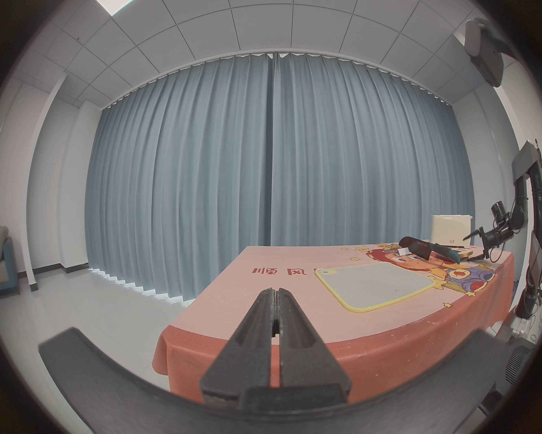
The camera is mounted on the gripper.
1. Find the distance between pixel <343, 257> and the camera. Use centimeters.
48.6 centimeters.
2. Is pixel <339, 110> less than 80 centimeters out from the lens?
No.
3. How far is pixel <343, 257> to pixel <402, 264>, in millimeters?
201 millimeters.
